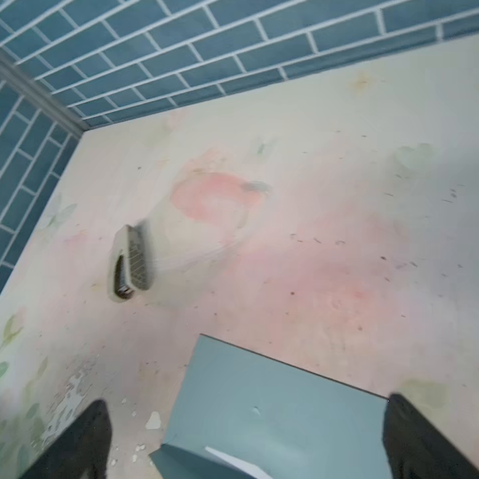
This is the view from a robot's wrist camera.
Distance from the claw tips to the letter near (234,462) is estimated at 10 inches.
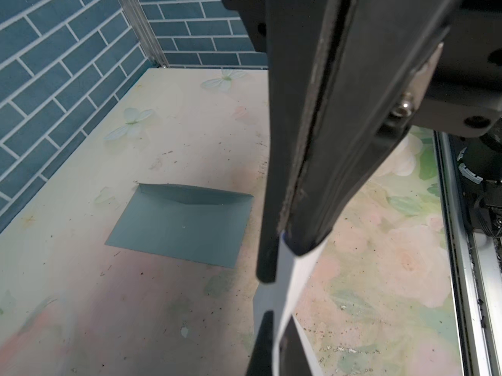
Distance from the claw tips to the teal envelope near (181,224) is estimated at 14 inches.
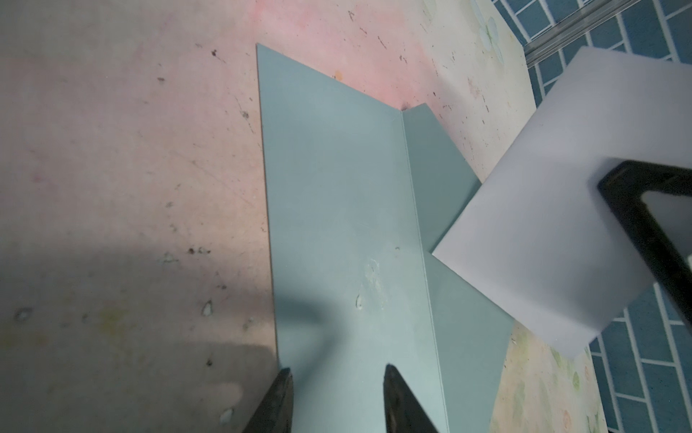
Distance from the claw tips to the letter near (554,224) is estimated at 6 inches.
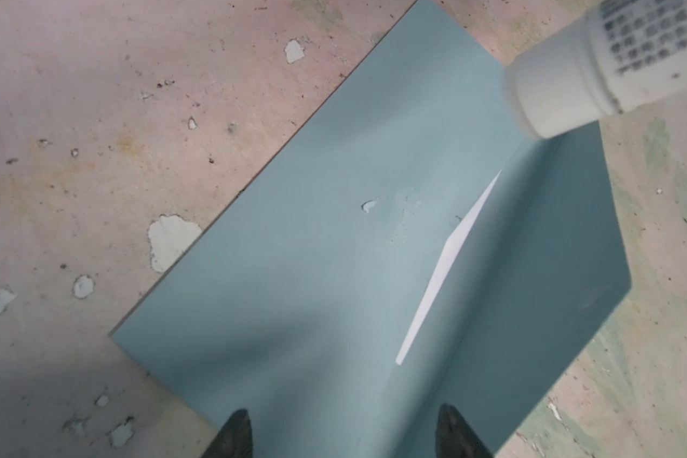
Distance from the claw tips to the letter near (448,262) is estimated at 4 inches.
